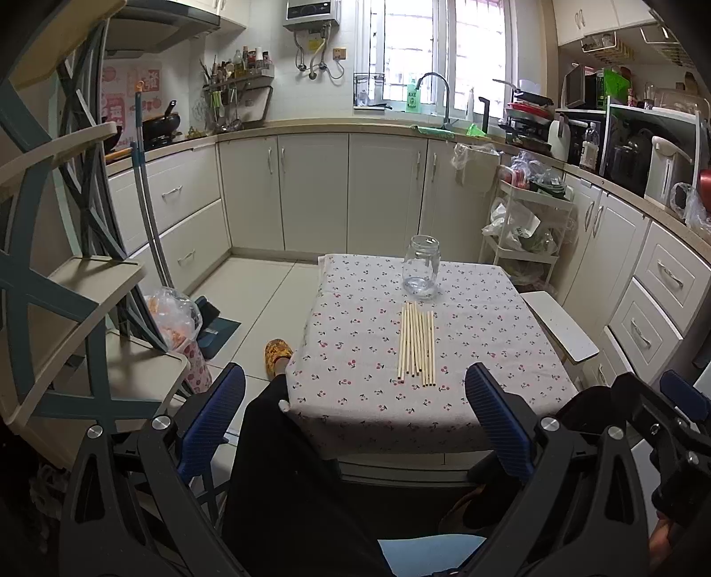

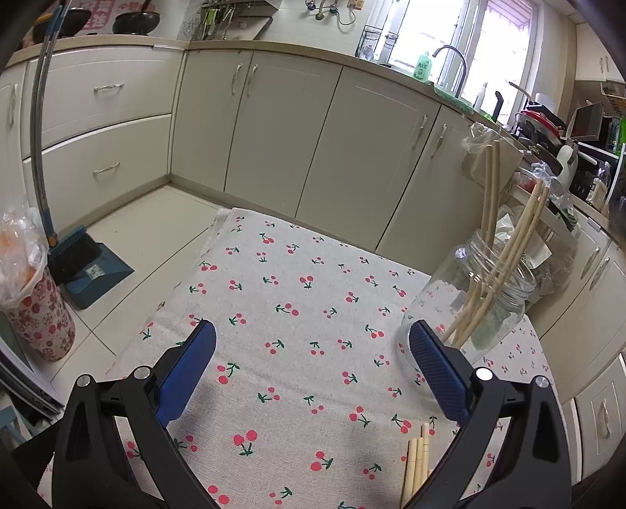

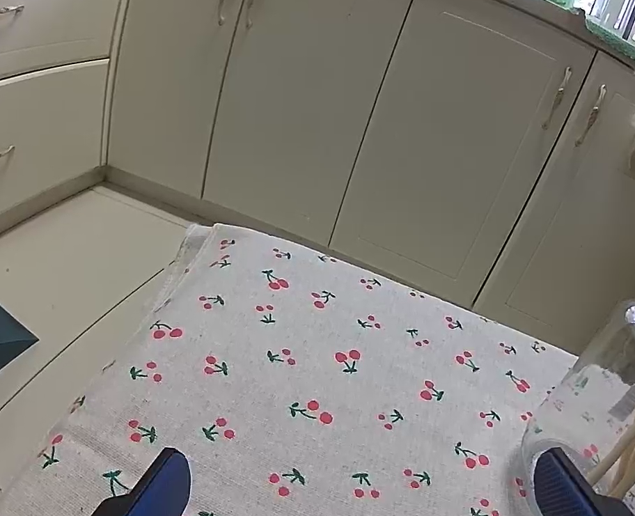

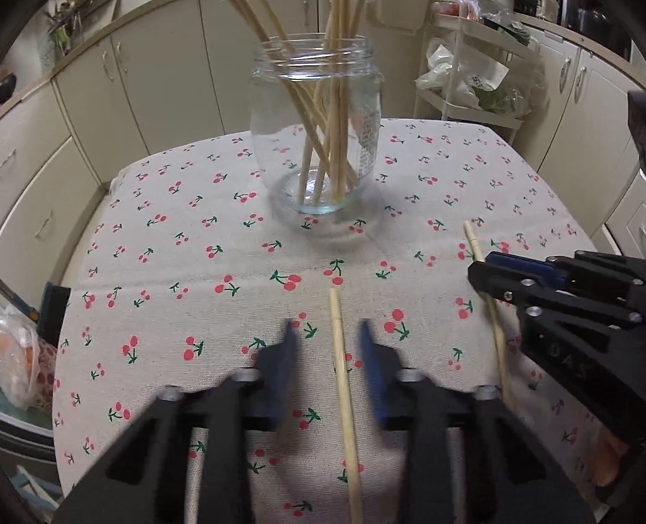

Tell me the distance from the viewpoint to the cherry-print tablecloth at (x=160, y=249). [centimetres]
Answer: 16.4 centimeters.
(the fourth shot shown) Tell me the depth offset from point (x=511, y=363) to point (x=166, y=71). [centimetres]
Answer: 46.8 centimeters.
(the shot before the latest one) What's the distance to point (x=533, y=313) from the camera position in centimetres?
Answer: 92.0 centimeters.
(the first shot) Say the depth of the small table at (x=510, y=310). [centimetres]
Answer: 58.3 centimeters.
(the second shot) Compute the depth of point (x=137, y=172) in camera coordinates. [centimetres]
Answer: 86.5 centimeters.
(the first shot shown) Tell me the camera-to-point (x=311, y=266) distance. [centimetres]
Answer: 158.4 centimeters.
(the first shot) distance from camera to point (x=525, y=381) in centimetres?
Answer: 40.7 centimeters.
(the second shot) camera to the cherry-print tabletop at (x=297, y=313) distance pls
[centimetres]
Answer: 19.7 centimeters.
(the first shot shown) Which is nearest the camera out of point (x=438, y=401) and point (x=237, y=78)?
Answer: Point (x=438, y=401).
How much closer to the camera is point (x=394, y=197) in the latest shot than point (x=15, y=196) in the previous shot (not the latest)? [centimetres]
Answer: 71.3 centimeters.
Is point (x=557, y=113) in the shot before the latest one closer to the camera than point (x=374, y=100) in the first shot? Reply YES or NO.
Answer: YES.
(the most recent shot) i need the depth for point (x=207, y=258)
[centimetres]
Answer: 16.0 centimeters.
